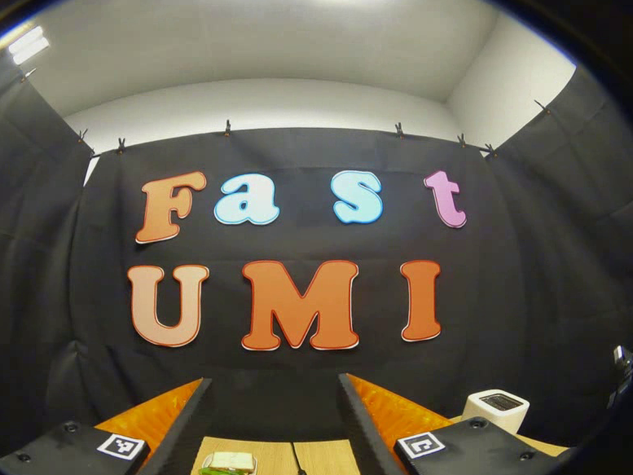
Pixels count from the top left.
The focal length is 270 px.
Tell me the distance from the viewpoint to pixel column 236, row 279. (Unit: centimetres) Its depth is about 70.6 centimetres.
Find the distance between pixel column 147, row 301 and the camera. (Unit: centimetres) Pixel column 147, row 301 sits about 64.9 centimetres away.
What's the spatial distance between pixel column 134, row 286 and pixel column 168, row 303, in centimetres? Best guess: 14.5 centimetres.
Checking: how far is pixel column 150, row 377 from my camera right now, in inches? 22.3 inches or so.
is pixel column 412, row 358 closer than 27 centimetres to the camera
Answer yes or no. no
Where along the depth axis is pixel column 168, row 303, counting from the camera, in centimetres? Looks like 65.6 centimetres.
